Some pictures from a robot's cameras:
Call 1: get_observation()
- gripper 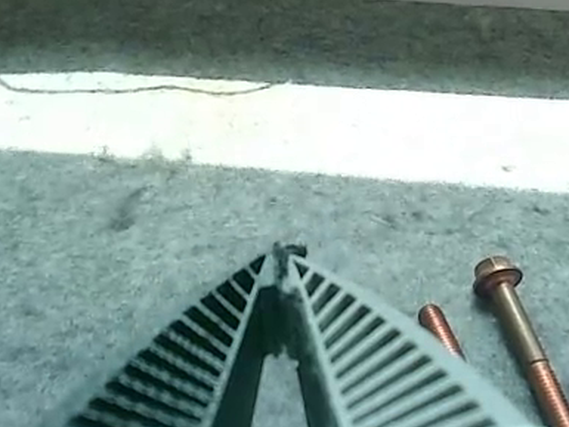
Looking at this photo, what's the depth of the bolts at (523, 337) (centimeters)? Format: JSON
{"value_cm": 25.3}
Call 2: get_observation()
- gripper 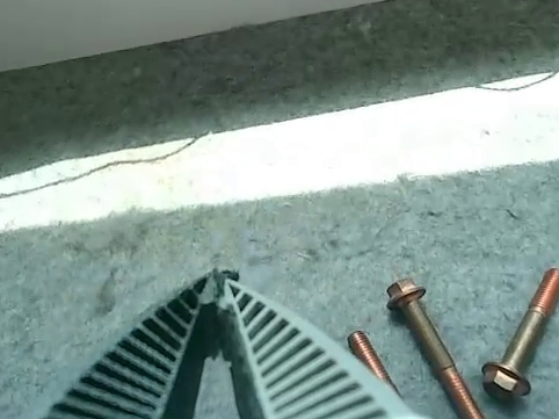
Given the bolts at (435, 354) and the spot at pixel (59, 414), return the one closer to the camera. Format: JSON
{"value": "spot at pixel (59, 414)"}
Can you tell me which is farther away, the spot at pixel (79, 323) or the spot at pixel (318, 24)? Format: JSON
{"value": "spot at pixel (318, 24)"}
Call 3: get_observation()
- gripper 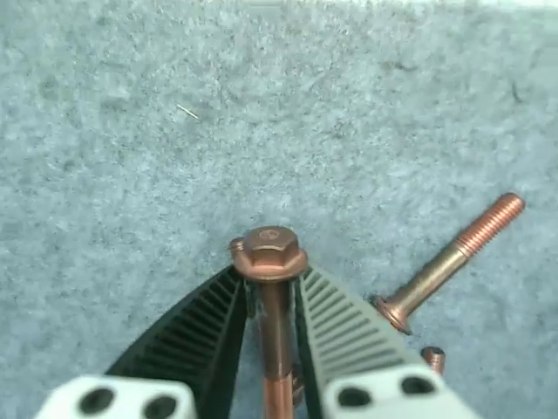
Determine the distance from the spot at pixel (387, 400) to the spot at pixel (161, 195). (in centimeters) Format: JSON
{"value_cm": 11.3}
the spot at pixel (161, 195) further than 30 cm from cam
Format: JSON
{"value": false}
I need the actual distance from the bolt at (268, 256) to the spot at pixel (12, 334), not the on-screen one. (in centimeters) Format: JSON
{"value_cm": 13.4}
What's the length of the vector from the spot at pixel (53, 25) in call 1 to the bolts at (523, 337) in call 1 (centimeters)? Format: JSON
{"value_cm": 32.7}
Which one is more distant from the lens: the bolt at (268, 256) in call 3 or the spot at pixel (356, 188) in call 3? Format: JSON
{"value": "spot at pixel (356, 188) in call 3"}
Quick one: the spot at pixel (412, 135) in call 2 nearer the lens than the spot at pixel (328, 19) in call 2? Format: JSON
{"value": true}
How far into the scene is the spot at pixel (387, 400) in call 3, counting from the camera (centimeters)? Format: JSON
{"value_cm": 7.2}
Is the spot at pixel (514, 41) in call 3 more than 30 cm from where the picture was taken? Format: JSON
{"value": false}
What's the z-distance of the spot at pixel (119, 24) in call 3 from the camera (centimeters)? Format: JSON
{"value_cm": 13.7}
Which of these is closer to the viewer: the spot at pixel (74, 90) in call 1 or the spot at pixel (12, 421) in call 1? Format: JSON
{"value": "spot at pixel (12, 421) in call 1"}
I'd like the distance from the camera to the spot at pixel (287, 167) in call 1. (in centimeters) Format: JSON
{"value_cm": 32.9}
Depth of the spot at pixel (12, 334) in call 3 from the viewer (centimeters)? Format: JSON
{"value_cm": 17.2}
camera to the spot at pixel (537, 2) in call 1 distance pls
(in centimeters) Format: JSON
{"value_cm": 45.6}
